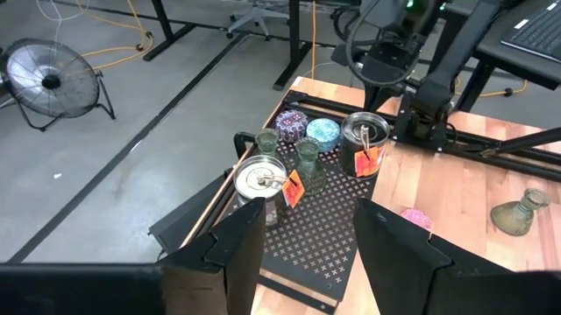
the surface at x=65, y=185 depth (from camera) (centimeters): 172.6
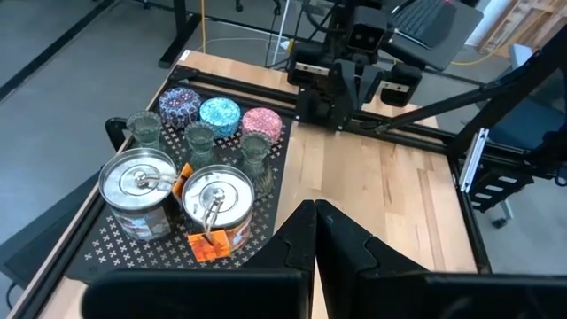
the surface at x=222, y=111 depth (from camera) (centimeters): 44.8
